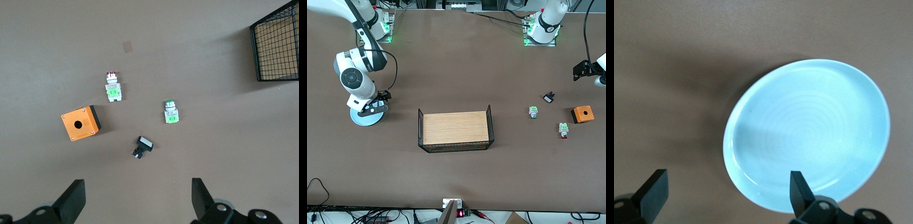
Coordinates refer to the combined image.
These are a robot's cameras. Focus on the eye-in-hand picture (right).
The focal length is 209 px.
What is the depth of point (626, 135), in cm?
21.8
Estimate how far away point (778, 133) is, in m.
0.234
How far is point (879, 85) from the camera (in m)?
0.233
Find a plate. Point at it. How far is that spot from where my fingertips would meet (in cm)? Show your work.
Where the fingertips would meet: at (731, 176), depth ≈ 16.4 cm
Plate: at (809, 131), depth ≈ 23.7 cm
Ahead = object depth − fingertip depth = 23.7 − 16.4 = 7.3 cm
Right of the fingertips ≈ 8.4 cm
Down from the fingertips ≈ -2.4 cm
Total distance = √(ahead² + right² + down²) = √(7.3² + 8.4² + (-2.4)²) = 11.4 cm
